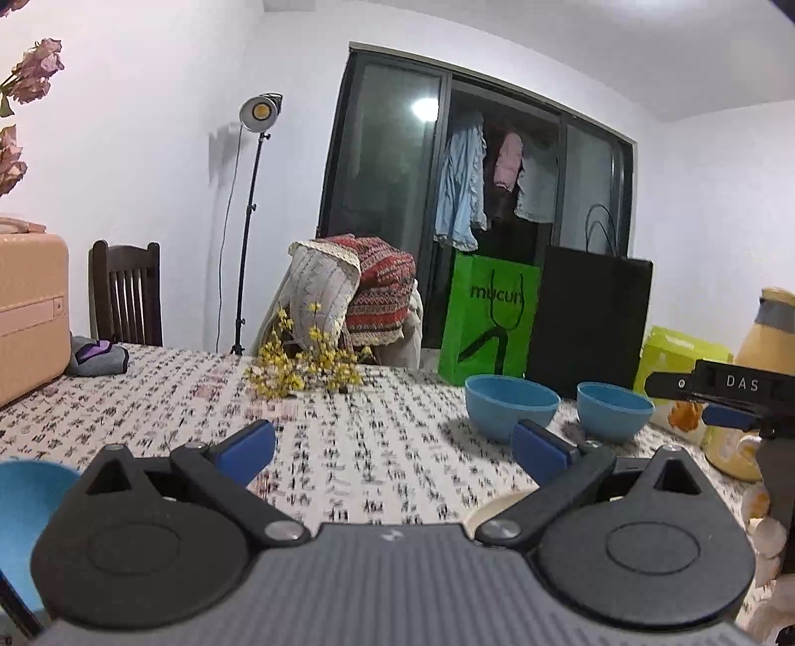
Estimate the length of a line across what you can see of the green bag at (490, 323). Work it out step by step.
Actual size ~ 19.3 cm
Edge pixels: (447, 317), (530, 330)
Size in the image = sqrt((530 - 447)**2 + (330 - 317)**2) = 84 px
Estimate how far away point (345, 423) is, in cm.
53.9
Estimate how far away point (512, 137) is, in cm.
272.3
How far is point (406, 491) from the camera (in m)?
0.381
